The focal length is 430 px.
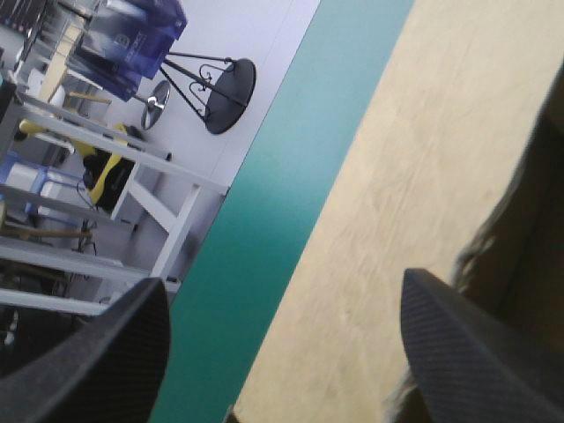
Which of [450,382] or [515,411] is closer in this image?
[515,411]

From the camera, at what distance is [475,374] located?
79mm

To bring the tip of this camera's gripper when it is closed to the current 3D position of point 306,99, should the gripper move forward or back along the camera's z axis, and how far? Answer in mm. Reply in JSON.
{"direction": "forward", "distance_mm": 427}

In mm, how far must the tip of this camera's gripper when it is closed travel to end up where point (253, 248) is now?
409

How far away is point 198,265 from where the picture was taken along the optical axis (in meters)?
0.605

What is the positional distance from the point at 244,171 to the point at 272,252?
14.5 cm

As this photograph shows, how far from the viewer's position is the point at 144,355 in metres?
0.101

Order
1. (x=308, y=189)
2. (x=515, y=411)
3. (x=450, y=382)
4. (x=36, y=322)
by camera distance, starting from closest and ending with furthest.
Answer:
(x=515, y=411) → (x=450, y=382) → (x=308, y=189) → (x=36, y=322)

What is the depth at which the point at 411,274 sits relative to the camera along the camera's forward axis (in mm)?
111

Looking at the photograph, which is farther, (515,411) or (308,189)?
(308,189)

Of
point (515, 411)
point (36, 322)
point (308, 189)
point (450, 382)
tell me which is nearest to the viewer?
point (515, 411)

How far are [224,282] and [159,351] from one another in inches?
17.44

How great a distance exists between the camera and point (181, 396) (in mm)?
533

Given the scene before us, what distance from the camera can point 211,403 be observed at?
492 mm

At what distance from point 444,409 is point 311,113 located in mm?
458

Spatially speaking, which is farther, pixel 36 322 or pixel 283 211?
pixel 36 322

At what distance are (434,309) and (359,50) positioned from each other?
45.1 cm

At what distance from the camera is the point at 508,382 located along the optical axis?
2.66 inches

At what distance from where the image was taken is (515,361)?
0.238 ft

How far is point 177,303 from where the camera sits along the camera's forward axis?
61.1 centimetres

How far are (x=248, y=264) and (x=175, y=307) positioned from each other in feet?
0.520

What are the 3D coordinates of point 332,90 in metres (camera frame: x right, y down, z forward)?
(0.064, -0.117, 0.514)

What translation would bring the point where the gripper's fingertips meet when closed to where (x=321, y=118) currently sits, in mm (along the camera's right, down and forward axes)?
(49, -115, 392)

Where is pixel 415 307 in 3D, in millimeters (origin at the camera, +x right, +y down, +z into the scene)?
(33, 29, 107)

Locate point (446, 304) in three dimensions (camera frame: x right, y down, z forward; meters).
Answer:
(0.036, 0.024, 0.093)

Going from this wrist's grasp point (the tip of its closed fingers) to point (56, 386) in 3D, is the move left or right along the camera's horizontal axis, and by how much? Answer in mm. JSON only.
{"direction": "left", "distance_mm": 37}
